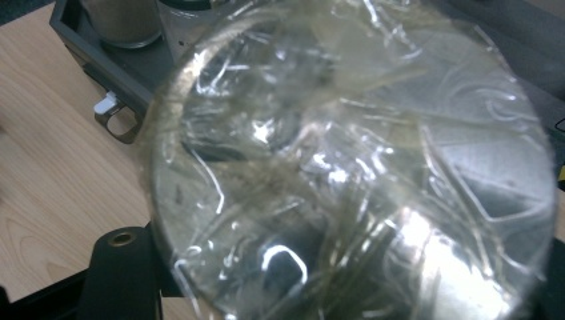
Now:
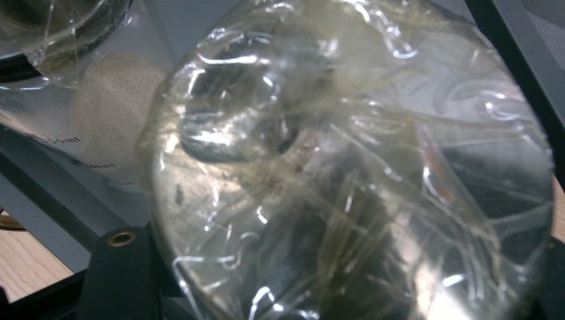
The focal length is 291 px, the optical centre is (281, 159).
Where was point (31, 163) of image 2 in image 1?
[128, 70]
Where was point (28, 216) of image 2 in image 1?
[135, 87]
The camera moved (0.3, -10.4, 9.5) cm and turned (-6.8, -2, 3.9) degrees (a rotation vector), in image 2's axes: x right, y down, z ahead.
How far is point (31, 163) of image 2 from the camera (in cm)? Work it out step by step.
Match in image 1: (128, 70)
Lens distortion: small
Without the rotation = (128, 70) rotated by (6.8, 2, -3.9) degrees = (128, 43)
Parallax in y = 43 - 163 = -120 px
Pixels from centre = 43 - 159 = -116 px
Depth = (focal length × move down - pixels from centre × move ahead) / parallax = (291 × (-10.4) - (-116) × 9.5) / (-120) = (-3026.4 - (-1102)) / (-120) = -1924.4 / (-120) = 16.0 cm
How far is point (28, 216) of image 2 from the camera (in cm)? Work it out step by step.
Match in image 1: (135, 87)
Lens distortion: small
Without the rotation = (135, 87) rotated by (6.8, 2, -3.9) degrees = (137, 61)
Parallax in y = 61 - 216 = -155 px
Pixels from centre = 61 - 159 = -98 px
Depth = (focal length × move down - pixels from centre × move ahead) / parallax = (291 × (-10.4) - (-98) × 9.5) / (-155) = (-3026.4 - (-931)) / (-155) = -2095.4 / (-155) = 13.5 cm
